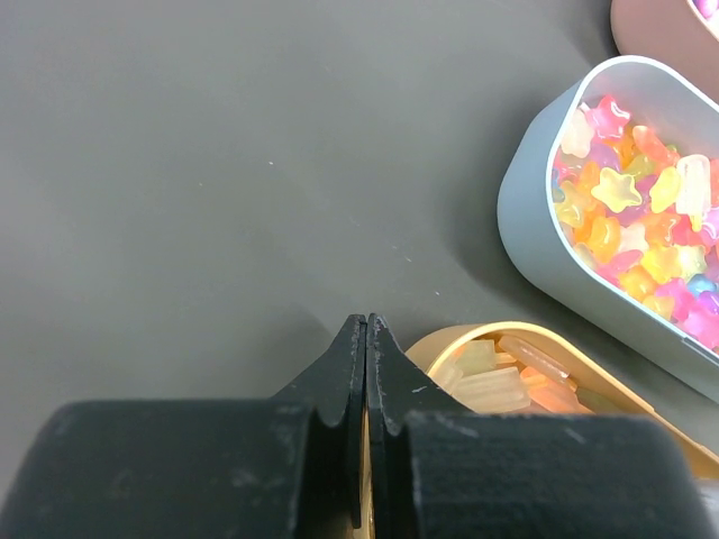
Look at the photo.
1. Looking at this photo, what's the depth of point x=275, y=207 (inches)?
Around 6.9 inches.
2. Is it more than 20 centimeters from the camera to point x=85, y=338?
No.
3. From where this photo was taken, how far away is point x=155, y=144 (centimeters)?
Around 16.6 centimeters.
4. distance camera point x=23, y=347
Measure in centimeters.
Around 14.7 centimeters.
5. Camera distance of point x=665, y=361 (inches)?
Around 7.7 inches.
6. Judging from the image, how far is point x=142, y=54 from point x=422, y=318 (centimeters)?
Around 15.3 centimeters.
